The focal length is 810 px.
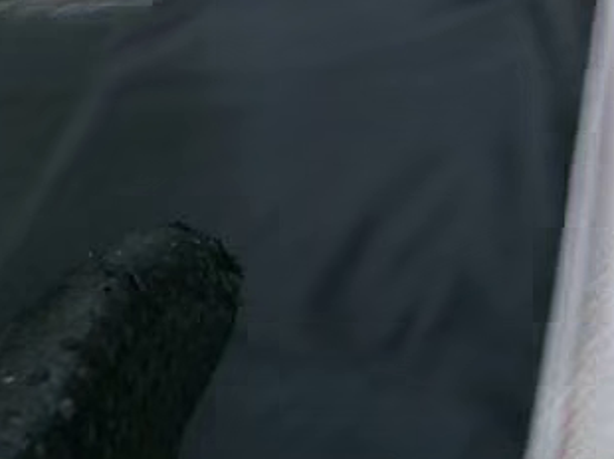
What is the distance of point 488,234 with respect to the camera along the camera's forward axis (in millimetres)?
265

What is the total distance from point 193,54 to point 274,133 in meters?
0.12

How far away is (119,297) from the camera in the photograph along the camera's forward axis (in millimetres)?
82

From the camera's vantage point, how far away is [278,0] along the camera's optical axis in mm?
497

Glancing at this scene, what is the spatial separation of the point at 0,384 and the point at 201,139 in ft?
0.95

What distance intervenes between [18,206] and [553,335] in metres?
0.21

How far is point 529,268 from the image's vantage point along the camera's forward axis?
0.25 meters

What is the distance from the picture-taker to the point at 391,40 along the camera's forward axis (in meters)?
0.42

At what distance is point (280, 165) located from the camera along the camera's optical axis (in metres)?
0.32

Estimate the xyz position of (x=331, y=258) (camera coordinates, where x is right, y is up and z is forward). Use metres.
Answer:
(0.009, -0.009, 0.266)

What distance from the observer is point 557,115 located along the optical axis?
325mm

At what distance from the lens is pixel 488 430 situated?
197mm

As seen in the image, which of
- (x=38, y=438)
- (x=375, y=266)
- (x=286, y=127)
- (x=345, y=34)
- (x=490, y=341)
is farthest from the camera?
(x=345, y=34)

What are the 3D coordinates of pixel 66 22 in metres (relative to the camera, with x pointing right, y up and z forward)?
(-0.145, 0.127, 0.508)

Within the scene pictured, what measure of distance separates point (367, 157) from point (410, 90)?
0.207ft

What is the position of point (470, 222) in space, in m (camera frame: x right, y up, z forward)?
(0.056, 0.002, 0.272)

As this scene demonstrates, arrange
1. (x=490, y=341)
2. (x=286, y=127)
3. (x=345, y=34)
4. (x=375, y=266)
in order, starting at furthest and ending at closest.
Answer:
(x=345, y=34), (x=286, y=127), (x=375, y=266), (x=490, y=341)

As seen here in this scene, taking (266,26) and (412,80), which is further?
(266,26)

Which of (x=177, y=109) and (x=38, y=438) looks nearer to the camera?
(x=38, y=438)

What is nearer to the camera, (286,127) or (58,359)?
(58,359)

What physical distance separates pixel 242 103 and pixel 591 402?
0.883 ft

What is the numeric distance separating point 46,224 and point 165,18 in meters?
0.22

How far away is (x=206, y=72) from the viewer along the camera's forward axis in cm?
41.4
